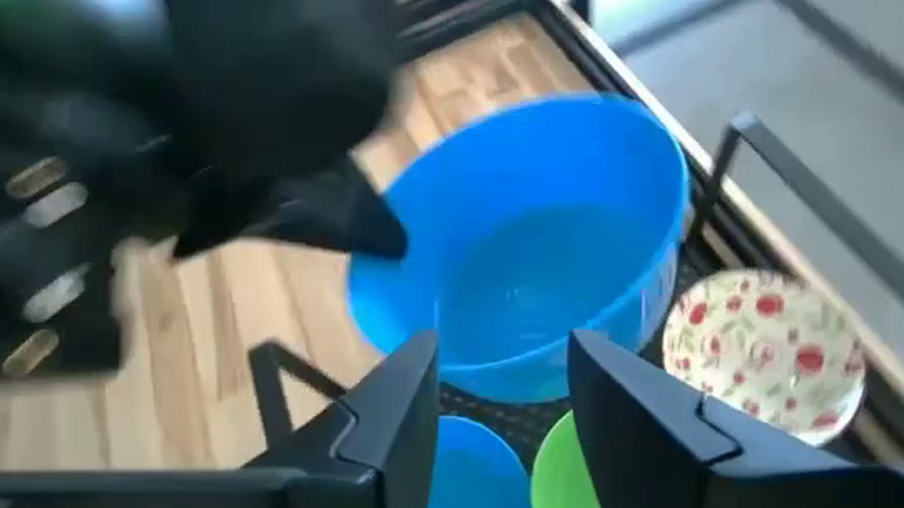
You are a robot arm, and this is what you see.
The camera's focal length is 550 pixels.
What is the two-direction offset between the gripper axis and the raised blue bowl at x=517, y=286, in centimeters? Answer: right: 1.0 cm, down: 2.8 cm
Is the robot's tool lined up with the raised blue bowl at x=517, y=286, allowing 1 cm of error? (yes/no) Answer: no
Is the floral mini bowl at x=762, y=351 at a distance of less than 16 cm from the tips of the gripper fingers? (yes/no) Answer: no
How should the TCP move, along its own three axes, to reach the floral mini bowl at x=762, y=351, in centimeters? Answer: right: 20.1 cm, down: 13.6 cm, forward: 24.4 cm
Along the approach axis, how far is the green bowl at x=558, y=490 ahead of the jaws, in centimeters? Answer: 18.9 cm
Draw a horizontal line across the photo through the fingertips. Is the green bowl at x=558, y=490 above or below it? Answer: below
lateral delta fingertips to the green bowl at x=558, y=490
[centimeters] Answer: right: 5.2 cm
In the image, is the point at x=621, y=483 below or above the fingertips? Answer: below
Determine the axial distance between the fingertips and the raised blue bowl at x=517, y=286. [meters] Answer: 0.104 m
